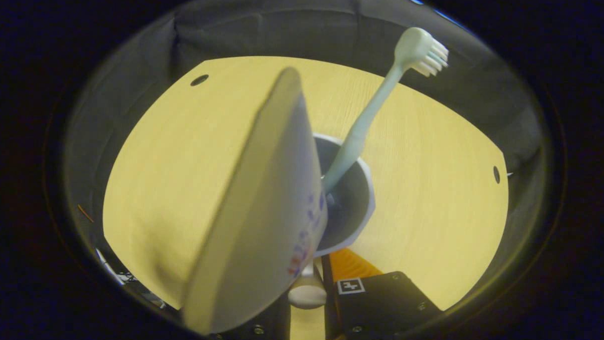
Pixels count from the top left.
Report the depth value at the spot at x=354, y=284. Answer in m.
0.063

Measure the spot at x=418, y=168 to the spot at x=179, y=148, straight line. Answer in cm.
40.3

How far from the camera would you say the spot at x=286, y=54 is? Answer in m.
0.364

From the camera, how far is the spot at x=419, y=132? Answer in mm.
224

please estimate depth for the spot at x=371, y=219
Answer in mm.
182

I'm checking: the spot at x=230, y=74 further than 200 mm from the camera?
Yes.

